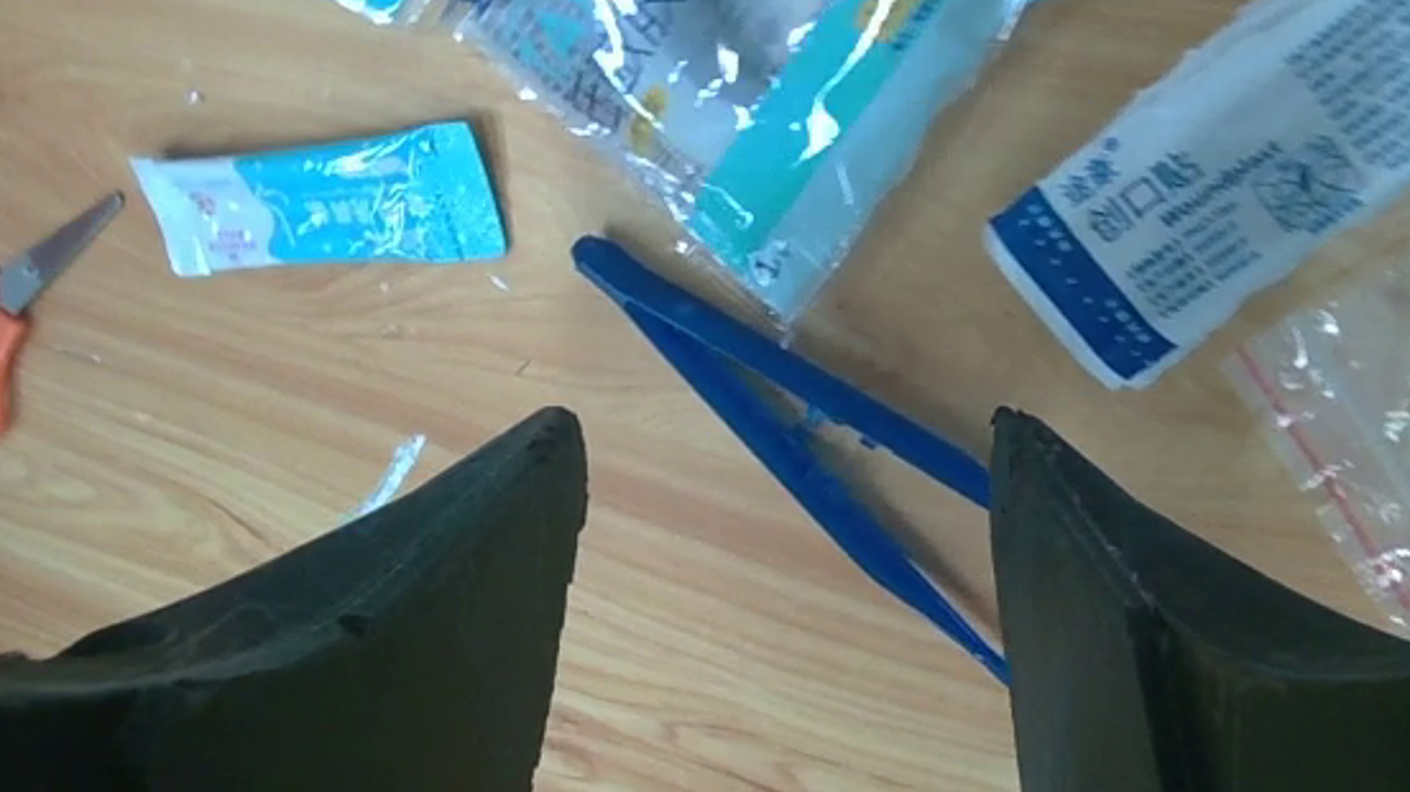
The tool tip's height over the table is three centimetres.
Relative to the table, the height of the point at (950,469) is zero centimetres.
